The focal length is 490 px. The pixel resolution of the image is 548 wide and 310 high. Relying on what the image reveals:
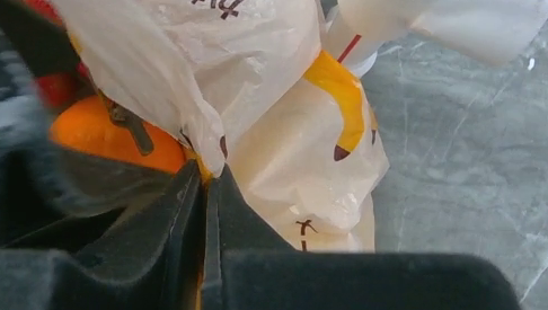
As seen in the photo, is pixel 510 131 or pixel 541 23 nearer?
pixel 541 23

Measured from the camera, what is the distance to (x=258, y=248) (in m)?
0.083

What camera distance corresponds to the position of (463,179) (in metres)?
0.308

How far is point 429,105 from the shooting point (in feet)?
1.019

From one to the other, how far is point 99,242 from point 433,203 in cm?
25.4

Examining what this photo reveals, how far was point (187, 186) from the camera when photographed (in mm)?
117

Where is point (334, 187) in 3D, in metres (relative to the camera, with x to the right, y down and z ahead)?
(0.027, 0.015, 0.236)

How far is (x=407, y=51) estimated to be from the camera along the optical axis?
1.027 ft

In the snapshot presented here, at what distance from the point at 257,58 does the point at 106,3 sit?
47 mm

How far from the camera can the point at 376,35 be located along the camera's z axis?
190 mm

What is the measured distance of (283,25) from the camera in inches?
5.94

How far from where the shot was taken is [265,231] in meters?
0.092

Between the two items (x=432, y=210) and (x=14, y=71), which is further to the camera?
(x=432, y=210)

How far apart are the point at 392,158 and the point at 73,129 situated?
185 mm

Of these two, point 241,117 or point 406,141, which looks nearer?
point 241,117

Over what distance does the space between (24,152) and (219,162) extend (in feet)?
0.252

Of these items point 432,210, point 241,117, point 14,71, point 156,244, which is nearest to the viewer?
point 14,71

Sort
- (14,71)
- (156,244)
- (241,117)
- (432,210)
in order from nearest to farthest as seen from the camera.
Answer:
(14,71)
(156,244)
(241,117)
(432,210)

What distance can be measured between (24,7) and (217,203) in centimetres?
10.2

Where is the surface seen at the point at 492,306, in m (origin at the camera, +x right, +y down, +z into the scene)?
(0.014, 0.010, 0.034)

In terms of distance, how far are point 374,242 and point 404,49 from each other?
121 millimetres

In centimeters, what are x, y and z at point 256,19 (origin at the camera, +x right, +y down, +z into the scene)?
(-0.6, -4.2, 14.9)

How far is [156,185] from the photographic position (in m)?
0.133
